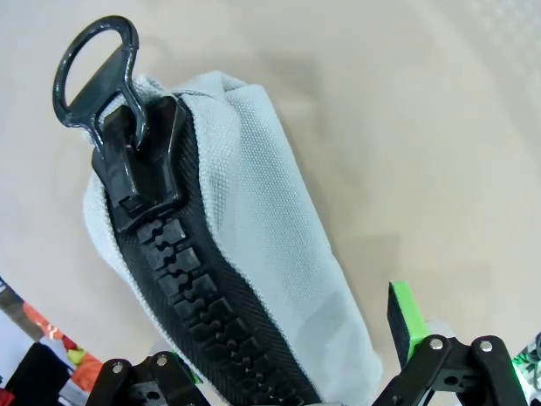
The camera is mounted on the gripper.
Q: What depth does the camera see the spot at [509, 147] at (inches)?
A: ~6.2 in
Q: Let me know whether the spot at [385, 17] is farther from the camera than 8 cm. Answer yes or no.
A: yes
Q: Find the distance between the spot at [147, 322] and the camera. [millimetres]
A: ~193 mm
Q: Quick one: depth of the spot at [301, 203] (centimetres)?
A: ~15.4 cm
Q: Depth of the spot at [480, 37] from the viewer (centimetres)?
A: ~13.6 cm
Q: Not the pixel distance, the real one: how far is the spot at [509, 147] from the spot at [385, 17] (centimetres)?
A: ~11.1 cm
